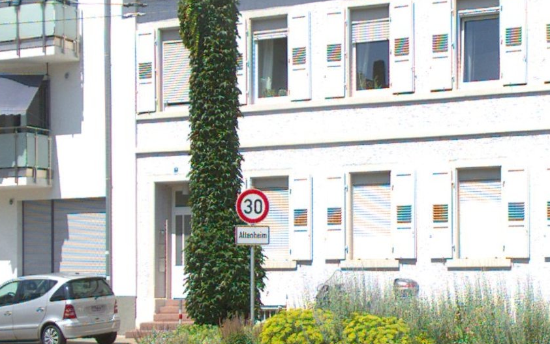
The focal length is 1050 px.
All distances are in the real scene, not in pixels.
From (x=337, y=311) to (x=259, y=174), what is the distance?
9.23 meters

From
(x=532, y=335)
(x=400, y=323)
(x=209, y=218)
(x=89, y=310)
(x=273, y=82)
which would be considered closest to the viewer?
(x=532, y=335)

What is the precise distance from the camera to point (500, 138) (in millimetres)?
22318

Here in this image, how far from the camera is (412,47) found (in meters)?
23.4

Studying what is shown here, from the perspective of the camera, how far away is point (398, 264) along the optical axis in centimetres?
2318

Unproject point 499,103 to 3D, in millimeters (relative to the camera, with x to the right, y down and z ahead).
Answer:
(4812, -1421, 22372)

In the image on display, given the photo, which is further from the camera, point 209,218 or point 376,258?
point 376,258

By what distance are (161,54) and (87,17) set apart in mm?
2376

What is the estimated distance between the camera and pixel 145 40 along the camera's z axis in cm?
2682

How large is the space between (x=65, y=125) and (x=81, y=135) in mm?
583

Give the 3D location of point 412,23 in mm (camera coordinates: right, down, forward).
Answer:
(3063, -3153, 23447)

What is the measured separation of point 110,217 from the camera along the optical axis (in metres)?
26.8

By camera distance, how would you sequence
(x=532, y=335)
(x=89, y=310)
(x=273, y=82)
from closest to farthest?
(x=532, y=335)
(x=89, y=310)
(x=273, y=82)

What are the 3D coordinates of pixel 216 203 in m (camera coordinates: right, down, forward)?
(-1.06, 0.56, 19.49)

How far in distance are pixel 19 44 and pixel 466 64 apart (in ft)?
37.1

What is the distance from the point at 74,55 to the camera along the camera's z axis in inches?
1088

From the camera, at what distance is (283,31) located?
25219 millimetres

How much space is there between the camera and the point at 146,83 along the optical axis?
26736mm

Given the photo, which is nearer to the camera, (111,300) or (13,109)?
(111,300)

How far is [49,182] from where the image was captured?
27776 millimetres

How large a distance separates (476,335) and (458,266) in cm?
743

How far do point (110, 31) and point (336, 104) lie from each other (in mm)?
6555

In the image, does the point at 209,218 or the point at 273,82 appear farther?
the point at 273,82
